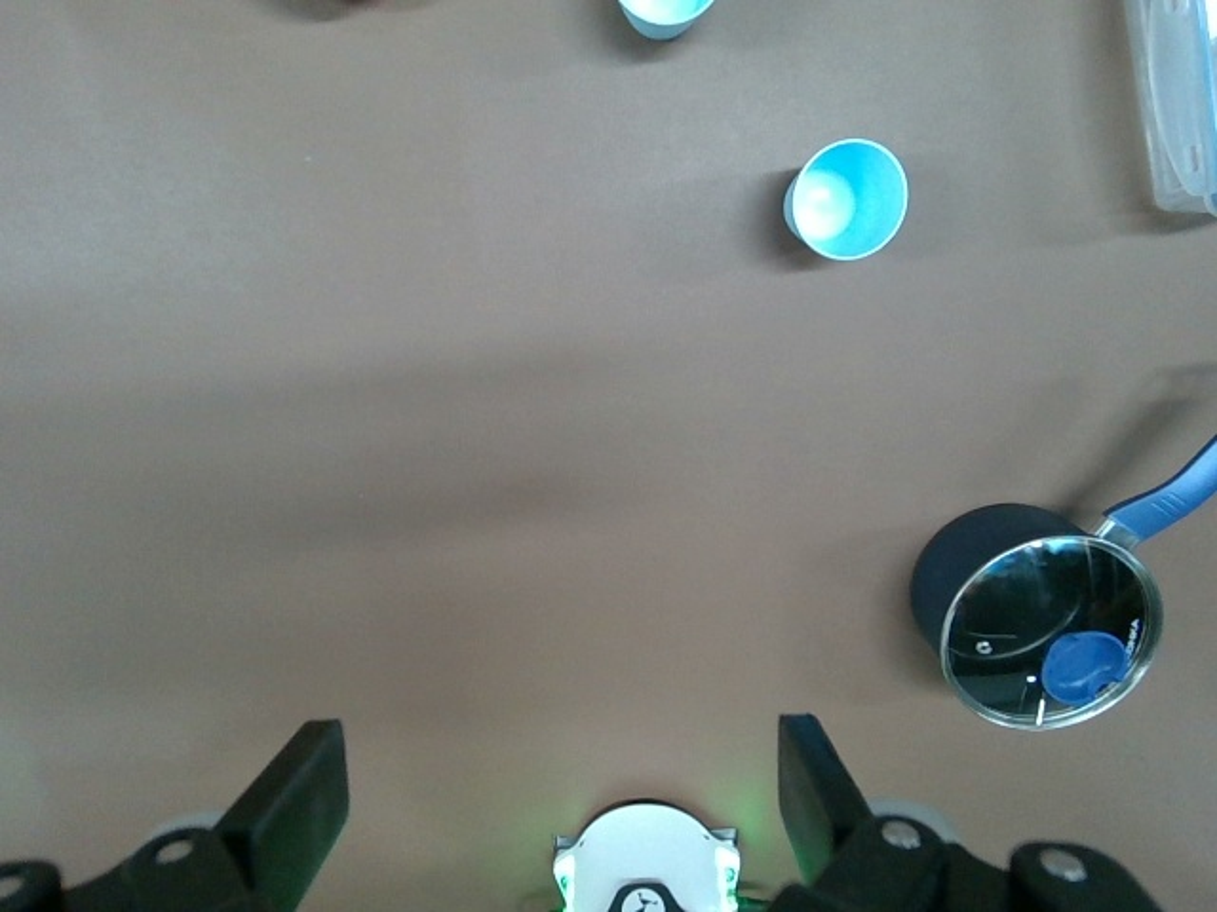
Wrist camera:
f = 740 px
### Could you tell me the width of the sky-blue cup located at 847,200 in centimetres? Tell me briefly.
The width of the sky-blue cup located at 847,200 is 8.4cm.

